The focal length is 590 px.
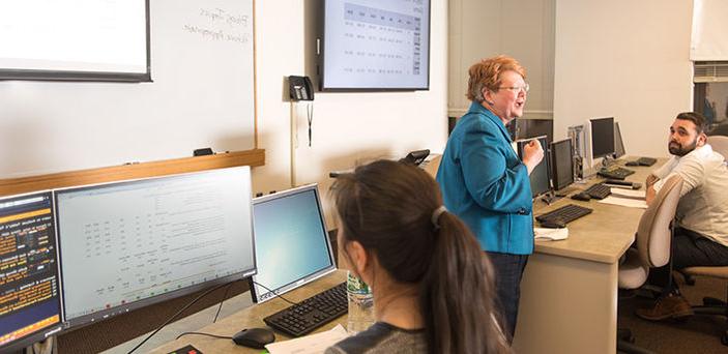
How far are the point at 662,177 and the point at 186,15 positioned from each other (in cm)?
290

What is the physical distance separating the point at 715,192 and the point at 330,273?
231 centimetres

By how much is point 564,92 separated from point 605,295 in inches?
129

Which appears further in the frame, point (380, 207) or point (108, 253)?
point (108, 253)

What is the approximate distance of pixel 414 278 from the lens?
1.00 metres

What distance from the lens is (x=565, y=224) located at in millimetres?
2852

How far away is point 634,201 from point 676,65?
204 centimetres

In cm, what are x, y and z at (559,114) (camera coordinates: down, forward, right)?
(-57, 537, 177)

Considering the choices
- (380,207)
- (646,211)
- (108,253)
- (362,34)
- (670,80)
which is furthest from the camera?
(670,80)

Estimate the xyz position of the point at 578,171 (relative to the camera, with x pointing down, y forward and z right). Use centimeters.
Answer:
(-4, 400, 145)

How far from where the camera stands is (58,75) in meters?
1.95

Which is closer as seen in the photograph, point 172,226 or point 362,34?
point 172,226

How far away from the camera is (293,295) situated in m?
1.84

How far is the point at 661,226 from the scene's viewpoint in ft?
9.01

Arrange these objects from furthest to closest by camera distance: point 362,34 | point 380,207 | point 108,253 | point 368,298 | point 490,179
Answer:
1. point 362,34
2. point 490,179
3. point 368,298
4. point 108,253
5. point 380,207

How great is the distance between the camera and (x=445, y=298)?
0.95m

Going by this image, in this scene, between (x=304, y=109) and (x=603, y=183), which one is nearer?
(x=304, y=109)

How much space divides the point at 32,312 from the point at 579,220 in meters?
2.47

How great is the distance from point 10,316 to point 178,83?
4.66ft

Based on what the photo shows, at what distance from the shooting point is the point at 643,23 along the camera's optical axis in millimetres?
4945

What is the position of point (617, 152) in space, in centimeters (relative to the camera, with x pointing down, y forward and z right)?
(-20, 484, 207)

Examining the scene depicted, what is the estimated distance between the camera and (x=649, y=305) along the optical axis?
11.9ft

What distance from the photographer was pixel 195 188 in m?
1.43
